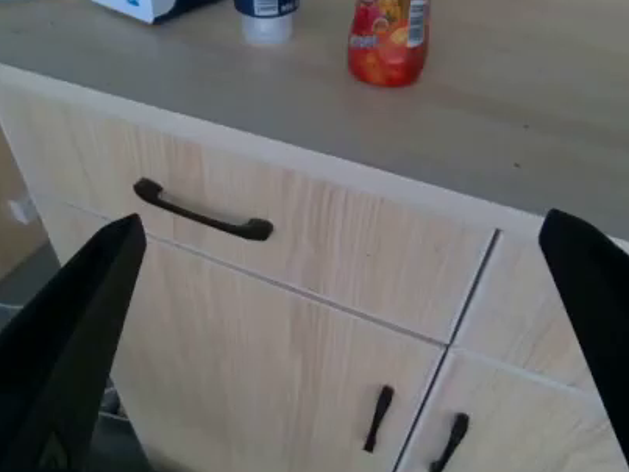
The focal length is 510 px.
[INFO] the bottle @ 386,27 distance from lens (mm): 390
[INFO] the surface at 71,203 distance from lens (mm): 531
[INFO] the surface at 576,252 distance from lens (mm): 110
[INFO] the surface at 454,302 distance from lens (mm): 408
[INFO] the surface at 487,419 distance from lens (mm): 501
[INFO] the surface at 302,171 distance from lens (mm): 371
